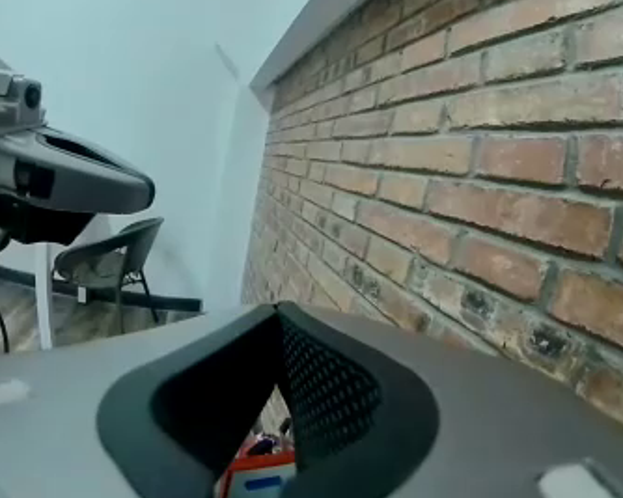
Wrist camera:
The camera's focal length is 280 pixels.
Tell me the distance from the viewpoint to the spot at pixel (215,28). 47.5 in
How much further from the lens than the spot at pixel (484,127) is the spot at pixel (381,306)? 7.3 in
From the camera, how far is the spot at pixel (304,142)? 34.6 in
